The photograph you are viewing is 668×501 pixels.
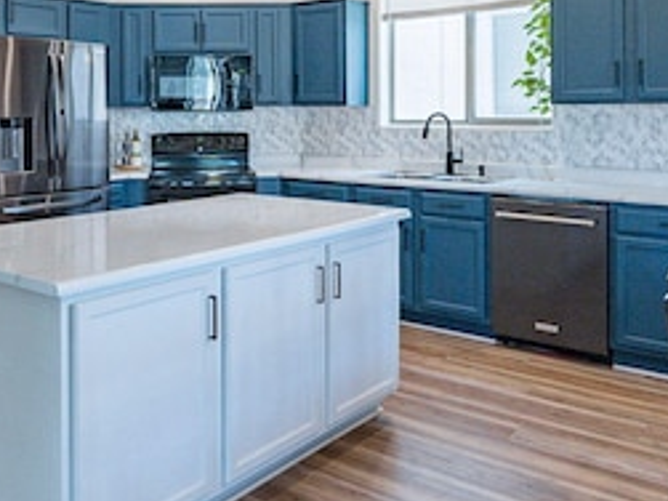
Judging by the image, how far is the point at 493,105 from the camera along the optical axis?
5.36 m

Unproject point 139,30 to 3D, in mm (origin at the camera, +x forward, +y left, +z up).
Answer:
(5544, 1472, 1658)

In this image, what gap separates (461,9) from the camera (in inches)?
211

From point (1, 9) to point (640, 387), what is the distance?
4203 millimetres

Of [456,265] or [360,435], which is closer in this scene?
[360,435]

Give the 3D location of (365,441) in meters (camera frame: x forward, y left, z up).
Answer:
(3.38, -0.10, -0.75)

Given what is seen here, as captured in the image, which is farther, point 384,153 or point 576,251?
point 384,153

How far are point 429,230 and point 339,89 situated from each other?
1.35 meters

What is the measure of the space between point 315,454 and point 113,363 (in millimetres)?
1295

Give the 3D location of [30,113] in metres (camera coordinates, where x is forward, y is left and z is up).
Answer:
(4.30, 1.80, 0.80)

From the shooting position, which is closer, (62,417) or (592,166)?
(62,417)

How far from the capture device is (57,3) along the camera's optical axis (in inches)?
198

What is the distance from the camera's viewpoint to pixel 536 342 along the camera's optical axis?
183 inches

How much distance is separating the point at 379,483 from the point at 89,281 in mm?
1509

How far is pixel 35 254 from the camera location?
2219mm

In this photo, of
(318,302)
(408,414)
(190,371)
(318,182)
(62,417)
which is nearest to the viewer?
(62,417)

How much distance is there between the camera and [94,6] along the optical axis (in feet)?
17.5

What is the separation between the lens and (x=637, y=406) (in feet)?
12.8

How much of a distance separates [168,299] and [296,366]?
77 cm

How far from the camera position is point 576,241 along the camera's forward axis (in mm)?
4414

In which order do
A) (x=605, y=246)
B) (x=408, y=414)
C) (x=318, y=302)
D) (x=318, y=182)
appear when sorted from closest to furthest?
(x=318, y=302)
(x=408, y=414)
(x=605, y=246)
(x=318, y=182)

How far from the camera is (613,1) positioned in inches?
176

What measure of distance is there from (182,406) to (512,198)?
272 centimetres
